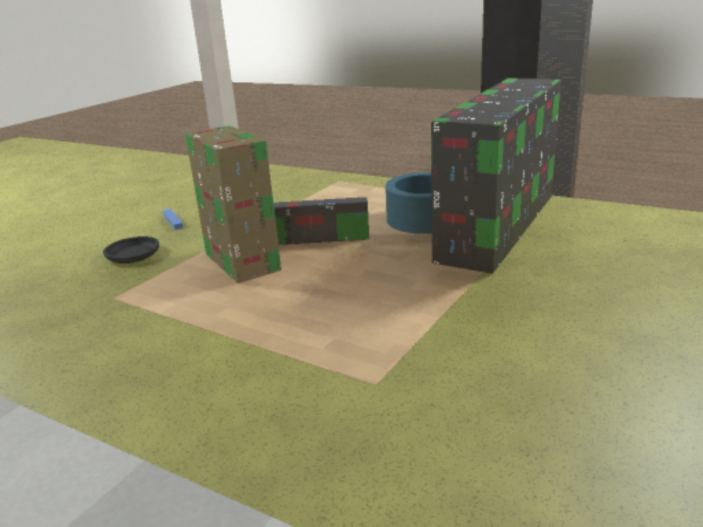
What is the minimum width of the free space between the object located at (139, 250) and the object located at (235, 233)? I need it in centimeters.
6.0 cm
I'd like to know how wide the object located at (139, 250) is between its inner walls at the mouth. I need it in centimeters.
5.9 cm
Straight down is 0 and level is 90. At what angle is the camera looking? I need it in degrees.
65°
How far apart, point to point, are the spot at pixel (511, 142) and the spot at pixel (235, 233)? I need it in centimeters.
29.8 cm
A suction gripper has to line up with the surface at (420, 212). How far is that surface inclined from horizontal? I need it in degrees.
90°
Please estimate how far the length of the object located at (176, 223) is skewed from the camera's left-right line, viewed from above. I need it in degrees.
62°
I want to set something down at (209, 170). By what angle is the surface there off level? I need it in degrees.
90°
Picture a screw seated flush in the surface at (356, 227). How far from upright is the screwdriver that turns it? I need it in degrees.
90°
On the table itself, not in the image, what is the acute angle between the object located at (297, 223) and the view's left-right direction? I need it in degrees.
1°
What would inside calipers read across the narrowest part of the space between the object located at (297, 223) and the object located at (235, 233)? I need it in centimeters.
2.3 cm
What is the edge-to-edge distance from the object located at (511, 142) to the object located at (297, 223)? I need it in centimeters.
9.5 cm
